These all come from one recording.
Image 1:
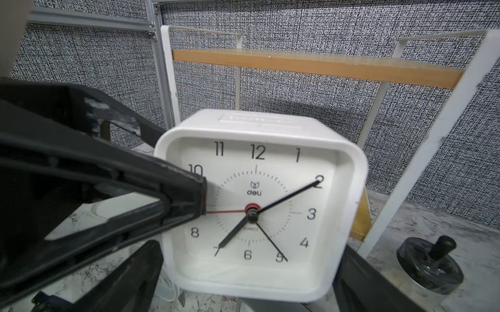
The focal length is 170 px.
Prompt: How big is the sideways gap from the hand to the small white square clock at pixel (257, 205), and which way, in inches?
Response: Compared with the fingertips, the small white square clock at pixel (257, 205) sits off to the side by 0.2 inches right.

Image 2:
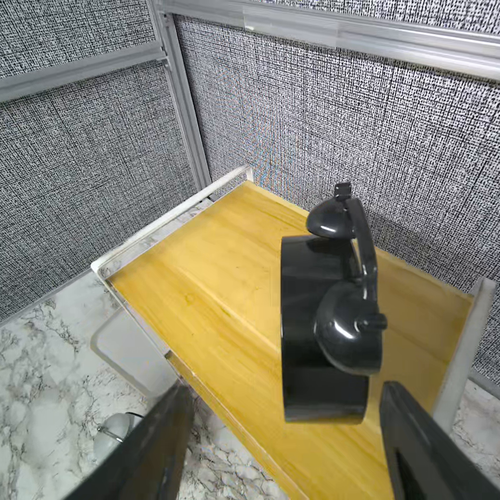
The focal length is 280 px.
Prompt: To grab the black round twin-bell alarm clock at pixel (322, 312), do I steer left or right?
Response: In this image, the black round twin-bell alarm clock at pixel (322, 312) sits on the gripper's right.

